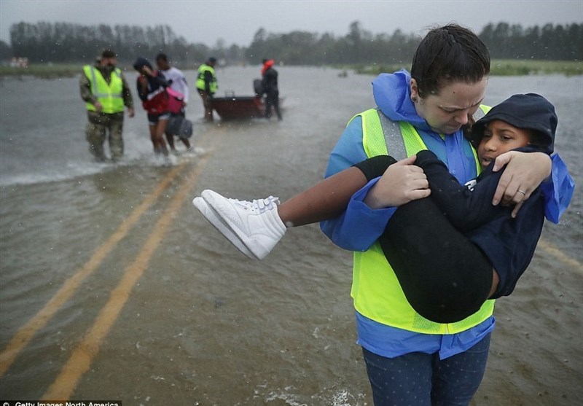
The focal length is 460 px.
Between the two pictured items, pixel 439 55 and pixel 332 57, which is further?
pixel 332 57

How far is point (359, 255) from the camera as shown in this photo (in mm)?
1726

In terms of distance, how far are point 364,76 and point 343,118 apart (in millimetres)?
45026

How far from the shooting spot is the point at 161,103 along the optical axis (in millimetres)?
8375

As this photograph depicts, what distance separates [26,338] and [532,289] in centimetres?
399

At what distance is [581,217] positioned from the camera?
222 inches

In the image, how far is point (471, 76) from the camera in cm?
142

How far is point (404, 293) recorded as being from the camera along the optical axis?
1512 mm

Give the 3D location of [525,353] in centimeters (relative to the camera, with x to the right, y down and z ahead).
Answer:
(157, 101, 308)

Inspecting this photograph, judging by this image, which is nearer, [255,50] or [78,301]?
[78,301]

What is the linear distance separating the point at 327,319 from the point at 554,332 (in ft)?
5.35

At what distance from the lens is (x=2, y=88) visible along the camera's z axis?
121 feet

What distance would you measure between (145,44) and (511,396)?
38.9 feet

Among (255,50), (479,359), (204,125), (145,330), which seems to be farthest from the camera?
(255,50)

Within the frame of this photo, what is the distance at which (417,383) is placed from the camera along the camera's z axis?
1.59 meters

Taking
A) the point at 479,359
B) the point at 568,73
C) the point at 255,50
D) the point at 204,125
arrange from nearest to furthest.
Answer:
the point at 479,359 → the point at 204,125 → the point at 255,50 → the point at 568,73

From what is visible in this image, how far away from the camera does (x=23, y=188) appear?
686 centimetres

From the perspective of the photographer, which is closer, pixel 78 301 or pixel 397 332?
pixel 397 332

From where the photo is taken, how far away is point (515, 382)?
2.82 metres

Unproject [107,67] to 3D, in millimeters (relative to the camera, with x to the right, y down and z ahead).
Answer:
(-3374, -2485, 8391)

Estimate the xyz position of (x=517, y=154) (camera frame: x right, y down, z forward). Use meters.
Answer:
(0.68, -0.14, 1.38)

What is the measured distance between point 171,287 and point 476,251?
10.2 ft

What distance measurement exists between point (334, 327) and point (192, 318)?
1073 millimetres
